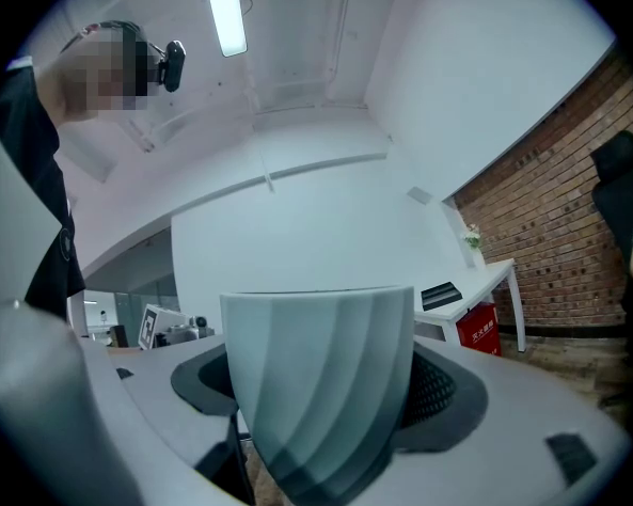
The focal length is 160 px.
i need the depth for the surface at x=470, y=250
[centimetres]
106.1 centimetres
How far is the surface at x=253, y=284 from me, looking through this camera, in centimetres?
109.7 centimetres
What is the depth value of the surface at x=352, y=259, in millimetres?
1165 millimetres
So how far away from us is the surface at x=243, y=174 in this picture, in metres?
1.274 metres
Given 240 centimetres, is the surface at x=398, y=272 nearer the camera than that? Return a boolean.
true
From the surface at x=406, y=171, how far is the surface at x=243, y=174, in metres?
1.459 metres
